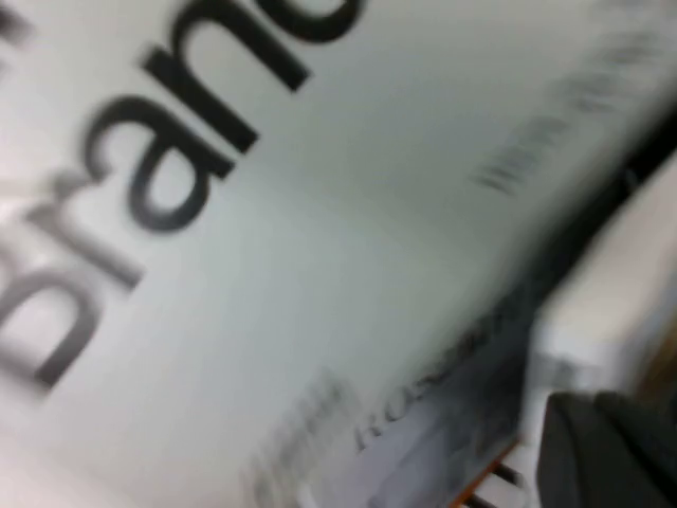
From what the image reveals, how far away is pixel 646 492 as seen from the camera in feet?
0.266

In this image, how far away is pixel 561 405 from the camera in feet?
0.357

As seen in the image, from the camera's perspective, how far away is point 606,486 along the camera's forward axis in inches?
3.25

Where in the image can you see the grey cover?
(266, 266)

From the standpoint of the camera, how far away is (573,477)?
3.54 inches

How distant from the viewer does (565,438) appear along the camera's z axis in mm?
101

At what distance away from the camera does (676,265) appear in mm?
110

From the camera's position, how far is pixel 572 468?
0.303ft
